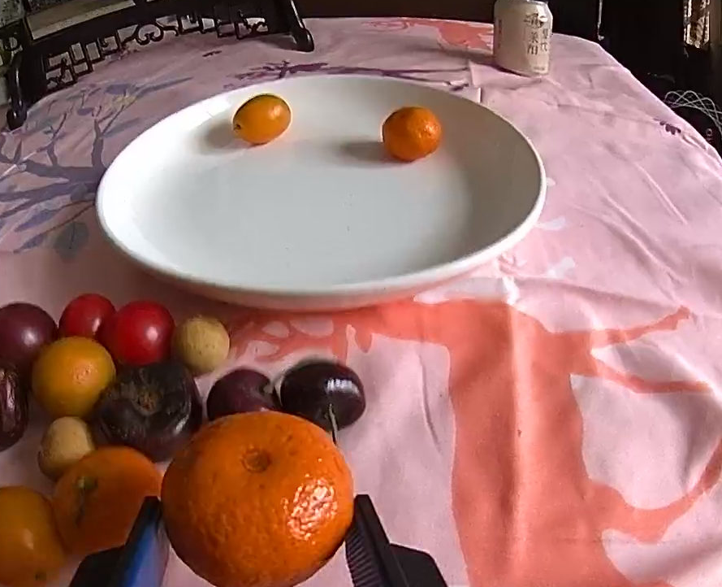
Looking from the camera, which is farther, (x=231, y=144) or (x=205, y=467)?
(x=231, y=144)

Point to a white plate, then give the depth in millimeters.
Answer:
(309, 233), 262 millimeters

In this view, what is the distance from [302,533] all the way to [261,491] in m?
0.012

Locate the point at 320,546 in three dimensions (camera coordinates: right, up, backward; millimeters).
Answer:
(-7, -53, -95)

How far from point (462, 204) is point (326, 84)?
16.3 centimetres

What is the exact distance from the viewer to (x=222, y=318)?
8.85 inches

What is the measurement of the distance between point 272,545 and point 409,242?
0.611 ft

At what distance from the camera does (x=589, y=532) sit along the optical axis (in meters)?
0.149

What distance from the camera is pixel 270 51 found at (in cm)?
55.4

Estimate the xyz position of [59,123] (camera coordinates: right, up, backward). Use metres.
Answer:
(-0.314, 0.202, -0.456)

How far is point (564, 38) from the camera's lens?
0.644 metres

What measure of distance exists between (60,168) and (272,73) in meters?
0.232

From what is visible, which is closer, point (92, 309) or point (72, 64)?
point (92, 309)

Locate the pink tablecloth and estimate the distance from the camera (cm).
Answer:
(632, 421), 18.1 cm

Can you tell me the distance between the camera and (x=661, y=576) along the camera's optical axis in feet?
0.428

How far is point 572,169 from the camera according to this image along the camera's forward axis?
329 mm

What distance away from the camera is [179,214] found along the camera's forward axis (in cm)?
28.0

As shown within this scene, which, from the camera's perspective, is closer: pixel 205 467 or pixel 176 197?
pixel 205 467

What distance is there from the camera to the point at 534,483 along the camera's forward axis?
164mm

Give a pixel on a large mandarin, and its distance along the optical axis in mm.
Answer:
(258,500), 93 mm
